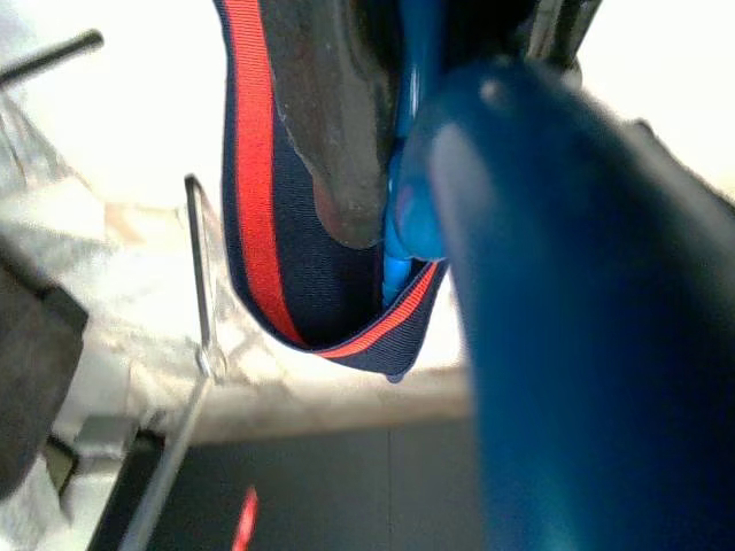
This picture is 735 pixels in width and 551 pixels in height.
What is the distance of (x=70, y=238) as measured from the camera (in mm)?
1027

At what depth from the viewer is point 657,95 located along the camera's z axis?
0.784 m

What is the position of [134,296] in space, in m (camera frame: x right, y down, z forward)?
(-0.596, 0.038, 1.162)

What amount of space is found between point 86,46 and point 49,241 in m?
0.499

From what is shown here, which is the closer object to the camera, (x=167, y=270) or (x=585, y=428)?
(x=585, y=428)

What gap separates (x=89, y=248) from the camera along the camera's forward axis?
104.7 centimetres

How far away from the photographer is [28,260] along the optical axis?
1.082 meters

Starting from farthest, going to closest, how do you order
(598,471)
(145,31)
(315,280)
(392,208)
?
1. (145,31)
2. (315,280)
3. (392,208)
4. (598,471)

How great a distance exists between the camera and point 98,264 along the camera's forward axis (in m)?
1.083

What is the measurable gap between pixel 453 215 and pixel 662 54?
90.0 cm

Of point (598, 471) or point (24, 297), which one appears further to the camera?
point (24, 297)

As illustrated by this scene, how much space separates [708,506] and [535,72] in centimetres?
5.2

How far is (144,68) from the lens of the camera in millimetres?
772

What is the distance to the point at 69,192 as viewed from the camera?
0.942 m

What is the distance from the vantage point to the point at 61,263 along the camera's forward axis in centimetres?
108.8

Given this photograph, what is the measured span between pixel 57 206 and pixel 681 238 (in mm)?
1164

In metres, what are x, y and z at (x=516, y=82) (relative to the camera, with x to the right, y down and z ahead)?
(0.019, -0.026, 0.059)

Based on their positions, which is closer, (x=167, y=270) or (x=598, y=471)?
(x=598, y=471)

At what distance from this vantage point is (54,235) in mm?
1026

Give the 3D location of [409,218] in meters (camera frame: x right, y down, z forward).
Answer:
(0.006, -0.010, 0.070)

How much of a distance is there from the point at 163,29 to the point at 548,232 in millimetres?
863

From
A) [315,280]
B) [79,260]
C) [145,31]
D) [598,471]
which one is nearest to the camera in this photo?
[598,471]

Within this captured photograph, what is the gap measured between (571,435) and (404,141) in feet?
0.157
